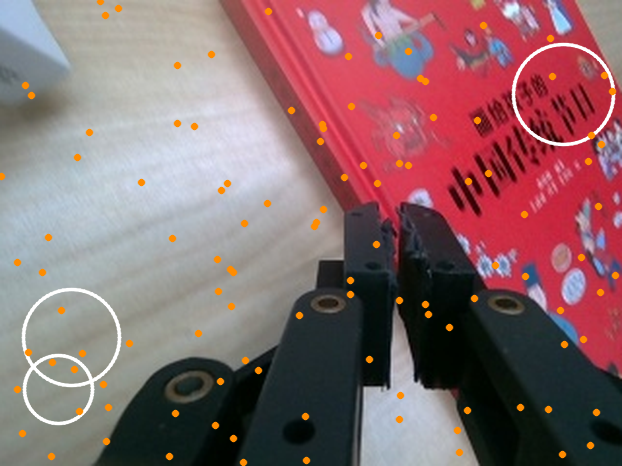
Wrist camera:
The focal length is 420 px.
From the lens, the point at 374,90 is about 12.5 cm away.
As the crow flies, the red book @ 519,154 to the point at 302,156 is 8.8 cm.
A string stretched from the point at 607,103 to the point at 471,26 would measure 8.9 cm.
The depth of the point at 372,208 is 9.5 cm.
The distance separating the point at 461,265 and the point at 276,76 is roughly 8.2 cm.
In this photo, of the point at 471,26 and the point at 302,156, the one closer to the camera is the point at 302,156.
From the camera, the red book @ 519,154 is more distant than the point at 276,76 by 3.1 cm.
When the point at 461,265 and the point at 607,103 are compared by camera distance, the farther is the point at 607,103.
